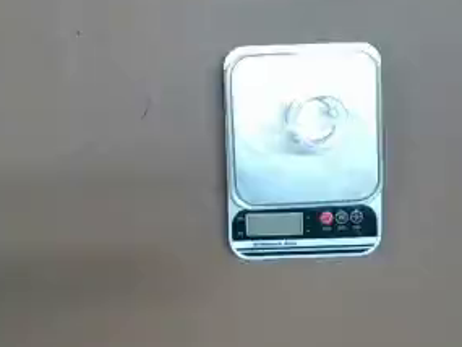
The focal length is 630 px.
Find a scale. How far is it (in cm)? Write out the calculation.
Position in the image: (303, 102)
Edges: (301, 44), (306, 256)
Span in pixels = √((306 - 301)² + (256 - 44)²) = 212 px
Real span ≈ 20.2 cm
Distance from the camera = focal length · real span / span in pixels = 630 · 20.2 / 212 = 60.0 cm
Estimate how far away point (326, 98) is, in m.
0.57
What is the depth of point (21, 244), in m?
0.63
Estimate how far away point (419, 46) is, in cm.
60.0
